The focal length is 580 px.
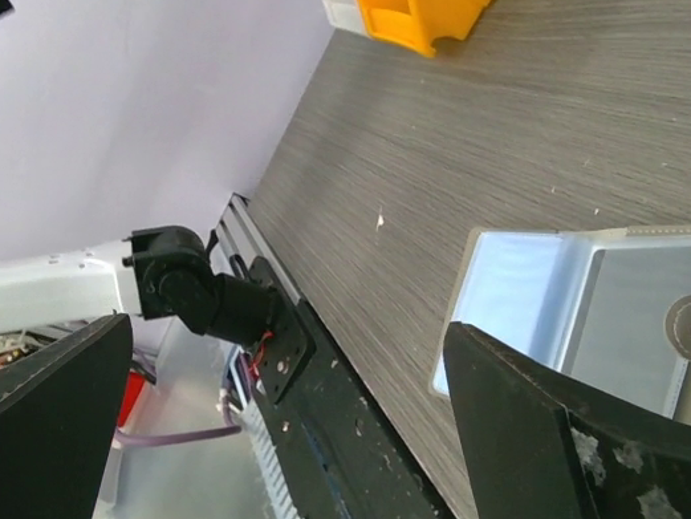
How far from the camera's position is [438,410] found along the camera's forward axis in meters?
0.345

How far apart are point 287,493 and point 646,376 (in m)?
0.296

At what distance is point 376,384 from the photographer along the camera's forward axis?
1.326 feet

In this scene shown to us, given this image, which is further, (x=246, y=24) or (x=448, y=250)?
(x=246, y=24)

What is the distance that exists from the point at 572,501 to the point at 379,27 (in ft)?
1.621

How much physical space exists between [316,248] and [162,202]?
332 mm

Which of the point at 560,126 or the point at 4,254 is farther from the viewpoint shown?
the point at 4,254

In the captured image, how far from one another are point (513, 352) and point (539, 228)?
0.229m

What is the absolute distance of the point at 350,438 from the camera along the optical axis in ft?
1.325

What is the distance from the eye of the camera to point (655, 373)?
23.5 centimetres

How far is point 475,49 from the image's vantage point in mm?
447

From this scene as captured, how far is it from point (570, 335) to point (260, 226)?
19.09 inches

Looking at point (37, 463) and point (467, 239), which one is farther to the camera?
point (467, 239)

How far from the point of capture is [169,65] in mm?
714

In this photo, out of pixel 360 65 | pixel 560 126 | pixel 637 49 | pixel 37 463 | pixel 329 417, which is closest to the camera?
pixel 37 463

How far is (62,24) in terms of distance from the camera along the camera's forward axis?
653 millimetres

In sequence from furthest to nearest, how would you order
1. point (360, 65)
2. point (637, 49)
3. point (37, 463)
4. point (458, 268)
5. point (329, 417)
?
point (360, 65) > point (329, 417) > point (458, 268) > point (637, 49) > point (37, 463)

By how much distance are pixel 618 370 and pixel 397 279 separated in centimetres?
19.7

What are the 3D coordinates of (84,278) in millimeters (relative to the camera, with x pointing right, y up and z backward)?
(-223, -16, -469)

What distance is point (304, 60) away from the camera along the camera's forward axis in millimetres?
769

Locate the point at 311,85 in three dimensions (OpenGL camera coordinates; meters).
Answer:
(-0.045, 0.219, -0.724)

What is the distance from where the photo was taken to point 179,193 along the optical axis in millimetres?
789

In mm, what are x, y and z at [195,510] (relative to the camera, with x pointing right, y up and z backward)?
(-153, -255, -567)
